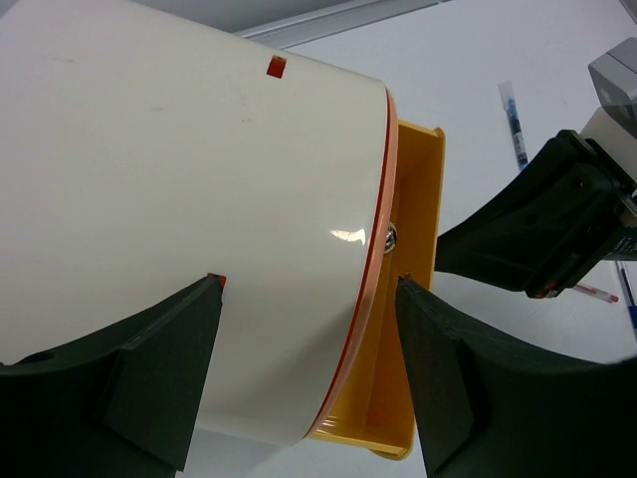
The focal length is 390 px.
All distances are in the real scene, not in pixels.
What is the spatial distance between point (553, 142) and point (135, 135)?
24.0 cm

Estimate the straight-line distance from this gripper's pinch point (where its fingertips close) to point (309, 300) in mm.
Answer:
5

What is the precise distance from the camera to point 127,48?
0.16 meters

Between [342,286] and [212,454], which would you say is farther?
[212,454]

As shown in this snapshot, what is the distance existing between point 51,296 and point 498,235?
0.810ft

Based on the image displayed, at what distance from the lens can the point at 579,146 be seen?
9.45 inches

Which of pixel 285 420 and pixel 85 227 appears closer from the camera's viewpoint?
pixel 85 227

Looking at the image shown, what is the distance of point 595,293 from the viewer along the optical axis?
50.3 cm

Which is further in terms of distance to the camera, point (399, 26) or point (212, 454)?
point (399, 26)

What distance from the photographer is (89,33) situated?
0.15 m

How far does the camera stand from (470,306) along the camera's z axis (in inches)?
17.73

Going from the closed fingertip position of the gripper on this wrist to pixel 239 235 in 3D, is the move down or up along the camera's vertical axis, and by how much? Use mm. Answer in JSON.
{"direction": "up", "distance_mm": 20}

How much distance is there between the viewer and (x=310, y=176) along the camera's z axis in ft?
0.51

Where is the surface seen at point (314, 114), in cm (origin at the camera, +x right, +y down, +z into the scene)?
(-0.3, -5.2, 16.3)

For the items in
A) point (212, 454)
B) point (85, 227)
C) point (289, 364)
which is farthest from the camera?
point (212, 454)

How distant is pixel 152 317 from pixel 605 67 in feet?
0.78

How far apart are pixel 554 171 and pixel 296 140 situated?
0.18 meters

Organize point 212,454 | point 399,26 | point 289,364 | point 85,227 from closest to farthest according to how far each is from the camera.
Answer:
point 85,227 < point 289,364 < point 212,454 < point 399,26

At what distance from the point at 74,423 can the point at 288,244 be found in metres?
0.09

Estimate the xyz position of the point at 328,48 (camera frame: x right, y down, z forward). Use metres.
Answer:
(0.009, -0.244, 0.496)

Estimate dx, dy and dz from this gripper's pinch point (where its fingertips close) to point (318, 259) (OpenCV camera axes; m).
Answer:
(0.005, -0.011, 0.002)

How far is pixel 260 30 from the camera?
0.49 m

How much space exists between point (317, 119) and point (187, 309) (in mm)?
93

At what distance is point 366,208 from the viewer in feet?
0.52

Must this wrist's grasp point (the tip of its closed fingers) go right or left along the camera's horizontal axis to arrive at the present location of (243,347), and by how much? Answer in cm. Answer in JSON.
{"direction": "left", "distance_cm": 2.4}

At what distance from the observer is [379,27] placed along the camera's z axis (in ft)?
1.73

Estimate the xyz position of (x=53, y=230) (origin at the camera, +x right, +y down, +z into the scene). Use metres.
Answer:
(-0.092, -0.003, 0.132)
